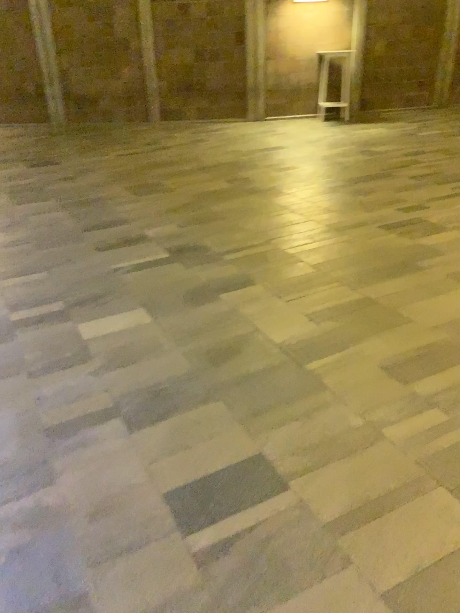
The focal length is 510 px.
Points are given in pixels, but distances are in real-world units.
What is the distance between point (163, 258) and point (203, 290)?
63 cm

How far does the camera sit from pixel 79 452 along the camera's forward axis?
6.41 feet

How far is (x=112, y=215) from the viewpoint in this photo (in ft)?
15.5

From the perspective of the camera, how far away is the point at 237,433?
202 cm

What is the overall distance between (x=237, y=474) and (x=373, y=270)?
1.99m

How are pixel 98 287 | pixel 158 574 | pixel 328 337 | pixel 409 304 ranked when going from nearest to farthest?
1. pixel 158 574
2. pixel 328 337
3. pixel 409 304
4. pixel 98 287

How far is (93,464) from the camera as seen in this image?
6.22 feet

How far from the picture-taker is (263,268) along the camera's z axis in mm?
3506

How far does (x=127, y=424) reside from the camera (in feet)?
6.87

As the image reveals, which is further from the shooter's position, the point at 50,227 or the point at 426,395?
the point at 50,227

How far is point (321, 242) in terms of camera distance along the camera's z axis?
3.91 meters

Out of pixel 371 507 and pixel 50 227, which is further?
pixel 50 227

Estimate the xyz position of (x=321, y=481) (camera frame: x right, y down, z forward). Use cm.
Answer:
(32, 64, 179)

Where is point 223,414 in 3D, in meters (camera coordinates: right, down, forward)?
(-0.03, 0.48, 2.13)

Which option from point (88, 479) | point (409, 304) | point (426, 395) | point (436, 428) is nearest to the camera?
point (88, 479)

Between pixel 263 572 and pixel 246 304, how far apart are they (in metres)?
1.74

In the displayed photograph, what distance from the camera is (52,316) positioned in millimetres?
2965

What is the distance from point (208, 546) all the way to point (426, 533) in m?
0.67

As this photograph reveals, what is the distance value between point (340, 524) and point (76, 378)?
1367mm

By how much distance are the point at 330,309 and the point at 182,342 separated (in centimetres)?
89

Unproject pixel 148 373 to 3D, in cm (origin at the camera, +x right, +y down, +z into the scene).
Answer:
(-38, 35, 242)

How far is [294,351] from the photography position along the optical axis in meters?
2.56

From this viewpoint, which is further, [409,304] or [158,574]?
[409,304]
